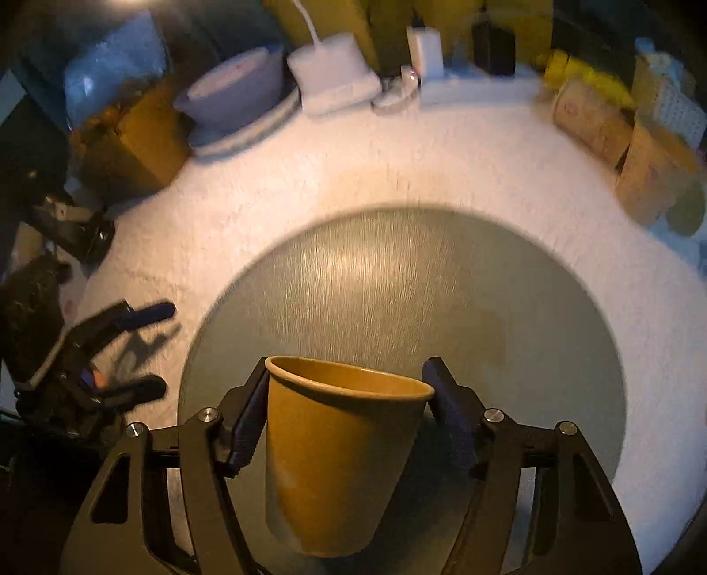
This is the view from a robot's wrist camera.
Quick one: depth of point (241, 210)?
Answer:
23.7 centimeters
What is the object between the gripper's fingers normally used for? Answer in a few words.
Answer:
Holding drinks
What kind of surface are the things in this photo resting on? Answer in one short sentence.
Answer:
They are on a whitish tabletop with a large round grey mat on it.
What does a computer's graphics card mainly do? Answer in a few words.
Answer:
Renders images for the display
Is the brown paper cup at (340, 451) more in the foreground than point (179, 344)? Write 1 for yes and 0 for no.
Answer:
1
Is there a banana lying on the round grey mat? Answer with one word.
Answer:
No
